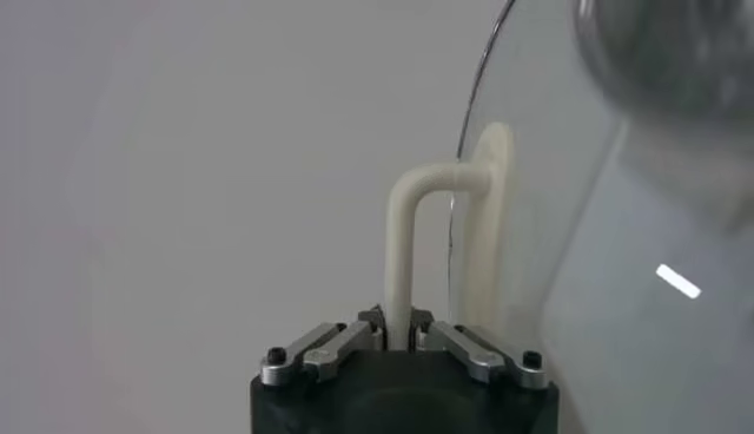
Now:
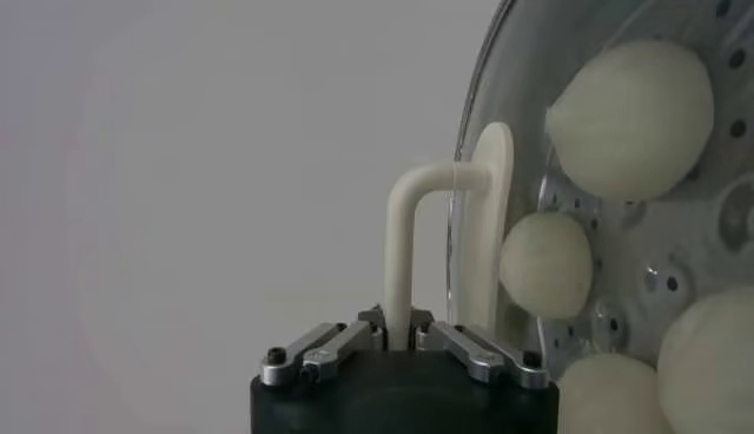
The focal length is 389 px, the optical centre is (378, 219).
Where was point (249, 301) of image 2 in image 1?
[295, 44]
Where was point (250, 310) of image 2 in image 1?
[295, 56]
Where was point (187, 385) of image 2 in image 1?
[224, 133]
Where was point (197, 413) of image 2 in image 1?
[232, 165]
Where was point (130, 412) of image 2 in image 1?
[164, 155]
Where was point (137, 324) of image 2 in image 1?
[170, 56]
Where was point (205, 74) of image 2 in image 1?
out of view
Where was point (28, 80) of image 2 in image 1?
out of view
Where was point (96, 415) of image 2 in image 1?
[130, 153]
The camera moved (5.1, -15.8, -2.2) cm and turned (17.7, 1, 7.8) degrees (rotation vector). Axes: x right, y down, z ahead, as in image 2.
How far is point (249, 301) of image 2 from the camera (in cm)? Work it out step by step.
In image 1: (295, 44)
Lens distortion: small
With the camera's turn undone = (295, 44) rotated by (-17.7, -1, -7.8) degrees = (281, 186)
Parallax in y = 186 − 301 = -115 px
Pixels from centre = 186 − 219 = -33 px
Depth = (focal length × move down − pixels from centre × move ahead) ÷ parallax = (389 × (-15.8) − (-33) × (-2.2)) ÷ (-115) = (-6146.2 − 72.6) ÷ (-115) = -6218.8 ÷ (-115) = 54.1 cm
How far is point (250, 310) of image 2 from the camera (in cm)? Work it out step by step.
In image 1: (295, 56)
Lens distortion: small
With the camera's turn undone = (295, 56) rotated by (-17.7, -1, -7.8) degrees = (282, 196)
Parallax in y = 196 − 310 = -114 px
Pixels from centre = 196 − 219 = -23 px
Depth = (focal length × move down − pixels from centre × move ahead) ÷ parallax = (389 × (-15.8) − (-23) × (-2.2)) ÷ (-114) = (-6146.2 − 50.6) ÷ (-114) = -6196.8 ÷ (-114) = 54.4 cm
